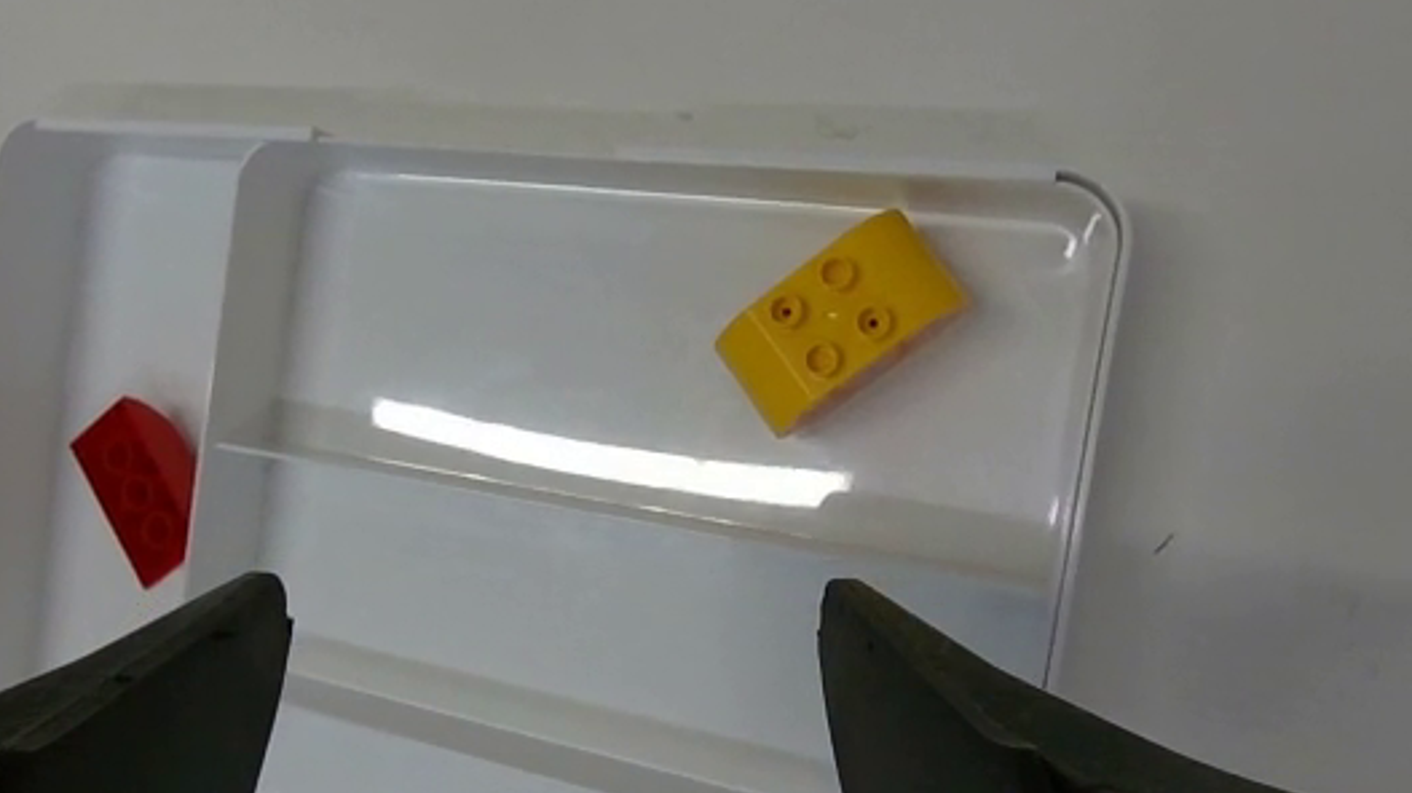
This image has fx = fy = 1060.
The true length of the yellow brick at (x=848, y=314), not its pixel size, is 59 millimeters.
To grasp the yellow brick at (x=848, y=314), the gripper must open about 33 millimeters.
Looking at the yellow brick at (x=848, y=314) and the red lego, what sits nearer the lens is the yellow brick.
